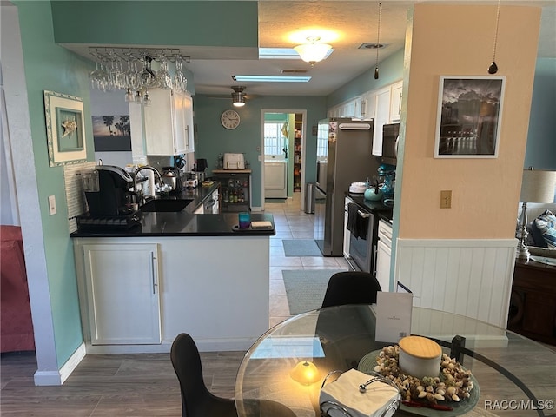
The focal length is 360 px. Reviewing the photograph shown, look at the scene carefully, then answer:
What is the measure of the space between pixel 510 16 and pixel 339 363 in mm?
2416

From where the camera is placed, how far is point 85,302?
264cm

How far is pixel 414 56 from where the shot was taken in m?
2.37

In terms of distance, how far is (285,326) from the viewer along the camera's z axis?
1977mm

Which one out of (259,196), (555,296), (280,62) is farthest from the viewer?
(259,196)

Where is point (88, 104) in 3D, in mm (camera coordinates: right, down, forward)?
(-1443, -789, 2762)

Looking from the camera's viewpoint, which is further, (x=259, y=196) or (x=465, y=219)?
(x=259, y=196)

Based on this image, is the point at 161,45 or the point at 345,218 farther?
the point at 345,218

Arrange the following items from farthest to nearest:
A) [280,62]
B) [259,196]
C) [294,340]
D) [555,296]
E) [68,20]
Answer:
[259,196] → [280,62] → [555,296] → [68,20] → [294,340]

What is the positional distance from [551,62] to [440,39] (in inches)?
78.4

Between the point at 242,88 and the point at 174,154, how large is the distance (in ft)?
10.4

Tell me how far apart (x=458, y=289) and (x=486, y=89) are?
1.42 metres

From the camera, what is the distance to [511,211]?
2.60m

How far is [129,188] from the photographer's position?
279 cm

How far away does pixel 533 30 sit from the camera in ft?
7.81

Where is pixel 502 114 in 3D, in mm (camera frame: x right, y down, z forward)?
(1520, -638, 2459)

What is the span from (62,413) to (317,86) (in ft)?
19.4

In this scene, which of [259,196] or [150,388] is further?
[259,196]

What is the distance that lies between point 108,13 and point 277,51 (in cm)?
210

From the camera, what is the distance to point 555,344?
287 centimetres

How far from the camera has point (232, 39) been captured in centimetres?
240

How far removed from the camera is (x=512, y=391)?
4.97 feet

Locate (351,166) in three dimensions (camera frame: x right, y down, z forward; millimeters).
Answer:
(944, -542, 4672)
